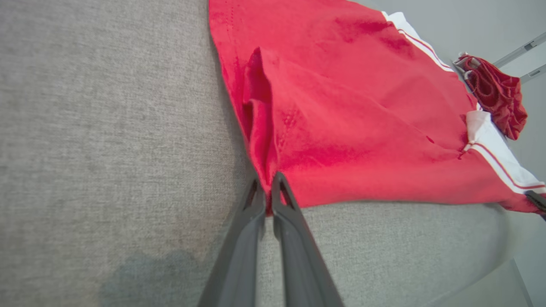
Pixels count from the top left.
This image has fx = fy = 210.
Operator: If you stretched a string from the spot at pixel x=356, y=65 straight to the spot at pixel x=360, y=263, how long would it be? In centimeters, please. Round it. Digits only.
Robot: 17
Operator: What's the distance to the spot at pixel x=296, y=97 from the camera position? In centimeters, please. Round it. Digits only.
Robot: 13
Operator: Now find how far the spot at pixel x=293, y=78 is from the spot at pixel x=393, y=175. In centimeters, please. Round it. Digits only.
Robot: 11
